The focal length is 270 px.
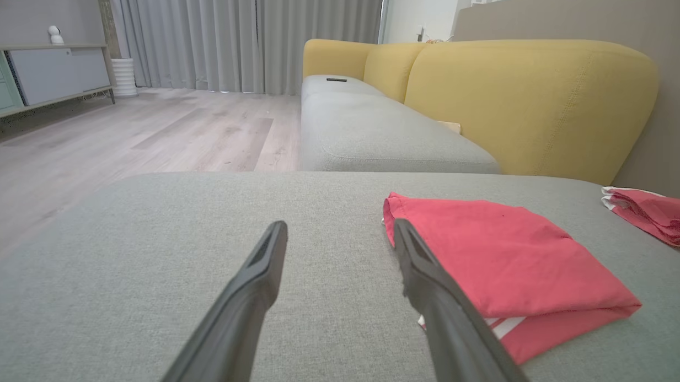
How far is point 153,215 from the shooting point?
1.087 feet

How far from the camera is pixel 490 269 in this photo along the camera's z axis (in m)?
0.241

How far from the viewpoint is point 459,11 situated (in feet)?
5.614

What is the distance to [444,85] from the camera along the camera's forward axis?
1243 mm

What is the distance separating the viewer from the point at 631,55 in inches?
25.05

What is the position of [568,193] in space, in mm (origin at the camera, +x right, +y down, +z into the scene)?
(438, 4, 504)

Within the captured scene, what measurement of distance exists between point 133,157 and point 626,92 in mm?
1965

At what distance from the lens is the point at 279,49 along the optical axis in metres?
3.466

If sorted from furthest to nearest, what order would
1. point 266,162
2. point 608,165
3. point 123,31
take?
point 123,31
point 266,162
point 608,165

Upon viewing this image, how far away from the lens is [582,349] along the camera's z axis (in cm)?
21.5

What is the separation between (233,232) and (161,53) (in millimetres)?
4040

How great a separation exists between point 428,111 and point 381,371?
4.492 ft

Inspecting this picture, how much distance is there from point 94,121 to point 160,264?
2.424 meters

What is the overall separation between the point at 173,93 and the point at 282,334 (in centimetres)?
372.5

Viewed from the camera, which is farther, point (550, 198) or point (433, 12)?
point (433, 12)

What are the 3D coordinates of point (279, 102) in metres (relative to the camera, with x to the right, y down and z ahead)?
(-0.706, -1.031, 3.168)

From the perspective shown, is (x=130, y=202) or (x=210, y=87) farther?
(x=210, y=87)

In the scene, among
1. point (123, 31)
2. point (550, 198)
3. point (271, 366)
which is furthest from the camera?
point (123, 31)

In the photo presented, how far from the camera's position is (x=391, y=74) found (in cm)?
193.2

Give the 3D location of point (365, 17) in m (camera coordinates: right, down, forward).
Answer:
(0.315, -2.169, 3.423)

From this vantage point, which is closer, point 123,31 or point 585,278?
point 585,278

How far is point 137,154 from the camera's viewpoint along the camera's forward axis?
1.450m

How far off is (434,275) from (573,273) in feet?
0.881
